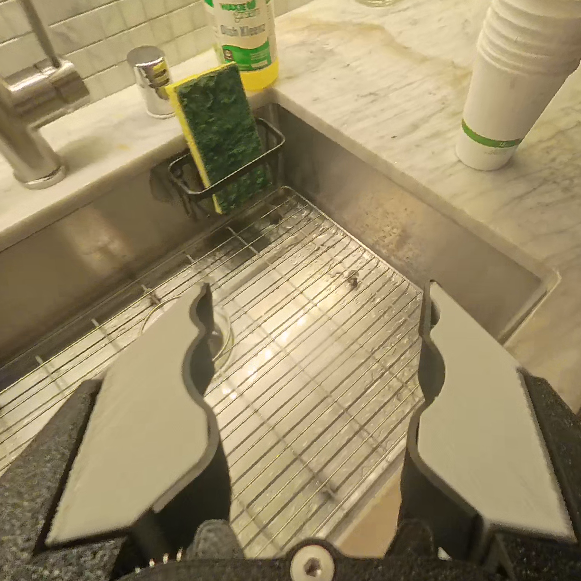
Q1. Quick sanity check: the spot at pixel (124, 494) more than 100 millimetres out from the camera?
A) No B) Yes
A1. A

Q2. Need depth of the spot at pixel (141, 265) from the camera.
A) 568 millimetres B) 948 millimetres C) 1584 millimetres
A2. A

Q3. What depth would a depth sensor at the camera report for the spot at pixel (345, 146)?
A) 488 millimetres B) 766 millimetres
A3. A

